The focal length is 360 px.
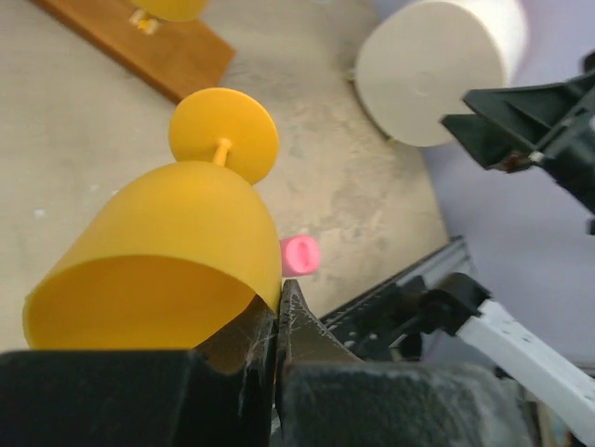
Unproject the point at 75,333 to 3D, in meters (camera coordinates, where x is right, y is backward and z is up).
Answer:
(-0.080, -0.126, -0.038)

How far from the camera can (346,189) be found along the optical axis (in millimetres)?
614

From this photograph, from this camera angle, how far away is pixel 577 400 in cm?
43.0

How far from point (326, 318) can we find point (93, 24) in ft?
1.52

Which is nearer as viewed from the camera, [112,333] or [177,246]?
[177,246]

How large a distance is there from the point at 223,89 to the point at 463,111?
0.48 meters

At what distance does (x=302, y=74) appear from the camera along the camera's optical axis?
601 mm

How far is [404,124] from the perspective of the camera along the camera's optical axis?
0.65 metres

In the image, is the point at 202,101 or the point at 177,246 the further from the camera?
the point at 202,101

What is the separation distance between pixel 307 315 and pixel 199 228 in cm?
4.2

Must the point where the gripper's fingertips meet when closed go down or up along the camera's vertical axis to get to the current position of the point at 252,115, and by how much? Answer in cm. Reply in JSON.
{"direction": "up", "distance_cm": 9.6}

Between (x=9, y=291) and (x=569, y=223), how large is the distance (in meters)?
0.82

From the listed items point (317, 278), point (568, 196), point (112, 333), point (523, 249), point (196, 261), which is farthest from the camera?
point (523, 249)

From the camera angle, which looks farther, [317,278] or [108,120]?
[317,278]

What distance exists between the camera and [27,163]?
1.117ft

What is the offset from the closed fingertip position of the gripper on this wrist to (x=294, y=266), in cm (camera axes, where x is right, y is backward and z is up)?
(0.0, -21.2, -1.5)

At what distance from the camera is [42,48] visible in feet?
1.20

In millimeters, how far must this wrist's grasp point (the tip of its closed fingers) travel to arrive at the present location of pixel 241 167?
126

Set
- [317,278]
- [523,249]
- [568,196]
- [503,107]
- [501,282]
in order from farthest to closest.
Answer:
[501,282], [523,249], [568,196], [317,278], [503,107]

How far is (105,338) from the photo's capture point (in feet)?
0.44

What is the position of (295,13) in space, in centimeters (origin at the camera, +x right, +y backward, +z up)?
(-1.2, -61.8, 36.7)

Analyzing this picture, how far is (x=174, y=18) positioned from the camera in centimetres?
26.3

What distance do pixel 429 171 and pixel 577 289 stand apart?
1.192 feet

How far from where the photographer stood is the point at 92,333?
13.1 centimetres

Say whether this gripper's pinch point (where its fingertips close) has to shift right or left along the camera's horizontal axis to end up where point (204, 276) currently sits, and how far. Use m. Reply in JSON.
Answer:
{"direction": "left", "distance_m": 0.037}

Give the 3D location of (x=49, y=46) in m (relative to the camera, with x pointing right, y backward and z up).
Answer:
(-0.262, -0.371, 0.187)

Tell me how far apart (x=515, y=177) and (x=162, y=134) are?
25.11 inches
